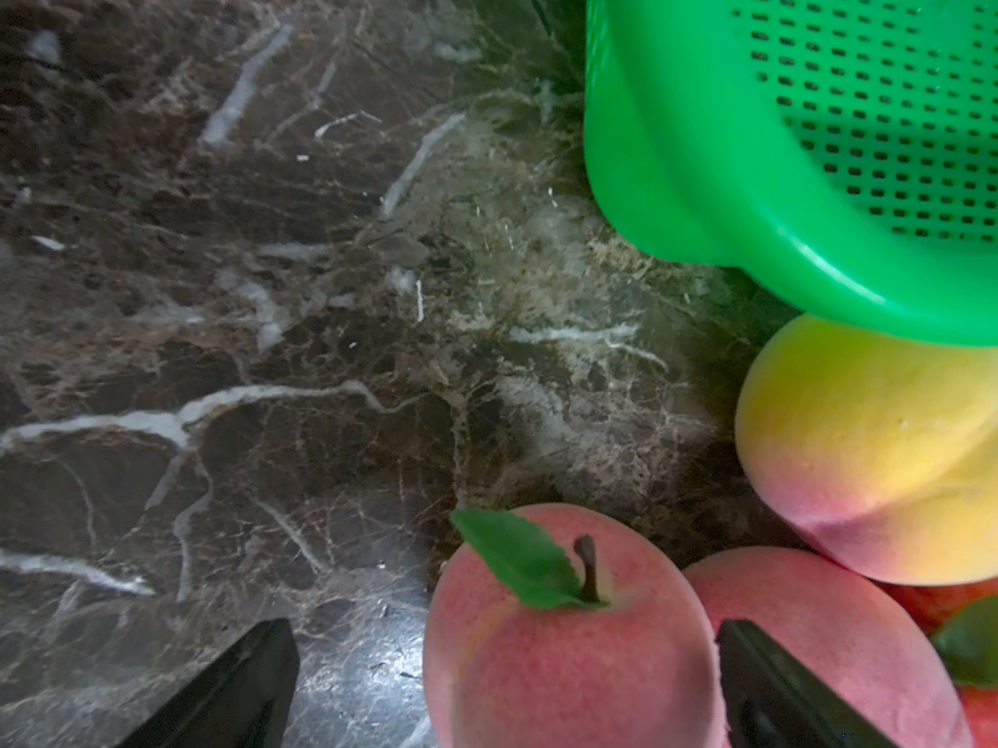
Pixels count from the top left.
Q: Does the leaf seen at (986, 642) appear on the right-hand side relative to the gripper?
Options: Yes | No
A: Yes
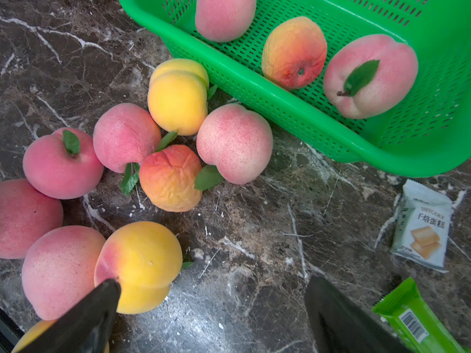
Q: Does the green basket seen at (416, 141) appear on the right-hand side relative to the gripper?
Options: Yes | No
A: Yes
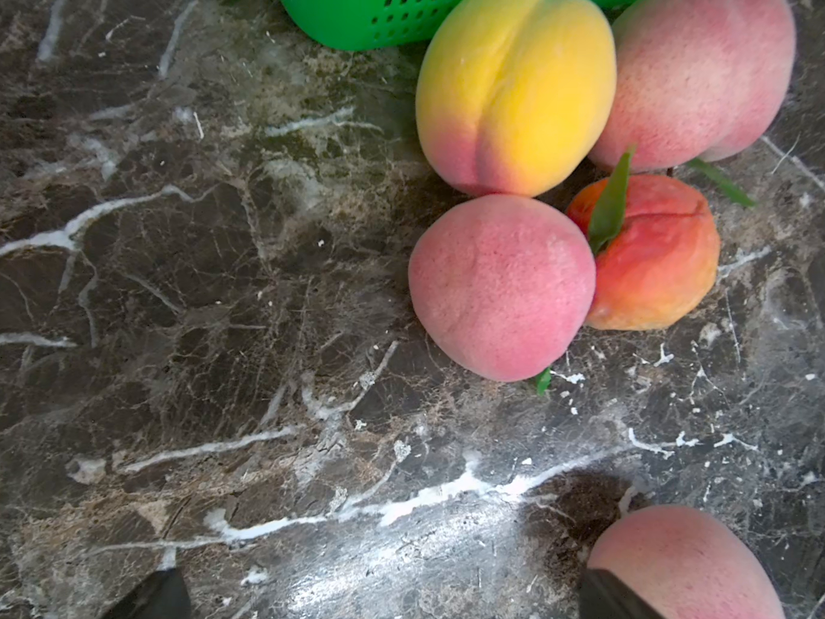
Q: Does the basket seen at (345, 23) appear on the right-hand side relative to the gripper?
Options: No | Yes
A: No
